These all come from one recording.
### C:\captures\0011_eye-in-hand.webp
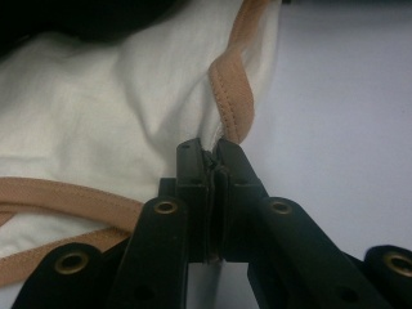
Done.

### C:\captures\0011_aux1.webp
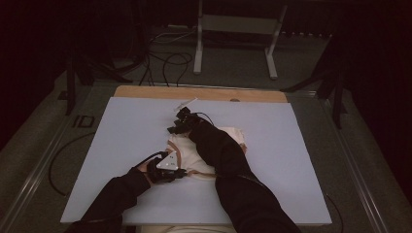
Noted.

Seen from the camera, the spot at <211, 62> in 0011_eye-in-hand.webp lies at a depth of 12.8cm.
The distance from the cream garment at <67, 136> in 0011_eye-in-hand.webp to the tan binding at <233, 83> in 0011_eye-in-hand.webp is 7.0cm.
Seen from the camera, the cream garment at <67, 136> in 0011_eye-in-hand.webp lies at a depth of 10.3cm.
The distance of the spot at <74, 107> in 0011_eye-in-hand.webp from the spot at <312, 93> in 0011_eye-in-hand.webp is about 10.5cm.
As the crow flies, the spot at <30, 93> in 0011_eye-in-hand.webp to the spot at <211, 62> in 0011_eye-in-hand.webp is 8.3cm.
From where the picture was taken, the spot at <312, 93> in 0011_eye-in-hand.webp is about 13.0cm away.
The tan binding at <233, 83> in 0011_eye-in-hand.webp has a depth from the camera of 11.7cm.
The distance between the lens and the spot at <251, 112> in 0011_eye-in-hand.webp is 11.1cm.
